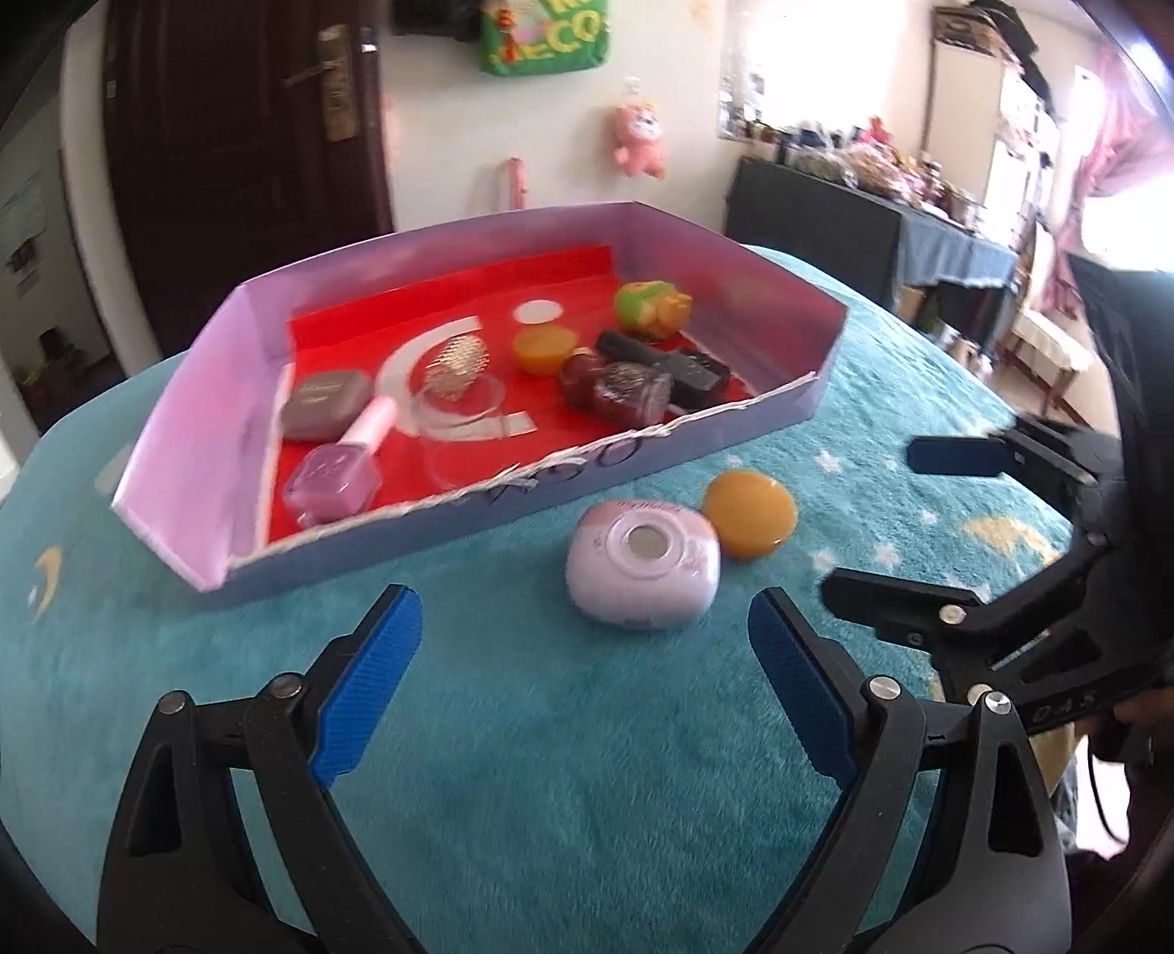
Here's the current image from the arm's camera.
- With the pale pink rounded case @ 643,569 as the reference, is the dark cabinet @ 822,221 down or up on screen?
= up
- In the image, does the orange disc @ 749,514 appear up or down from the dark cabinet @ 822,221?
= down
- To be at the orange disc @ 749,514, must the dark cabinet @ 822,221 go farther from the camera or closer to it?
= closer
- If the fingers spread to 88 mm, is the pale pink rounded case @ 643,569 too wide for them?
= Nope.
- Toward the pale pink rounded case @ 643,569: must the dark cabinet @ 822,221 shift left or right in the frame?
= left
- Which way, closer to the camera or farther from it, must the dark cabinet @ 822,221 be carried to arrive at the pale pink rounded case @ 643,569?
= closer
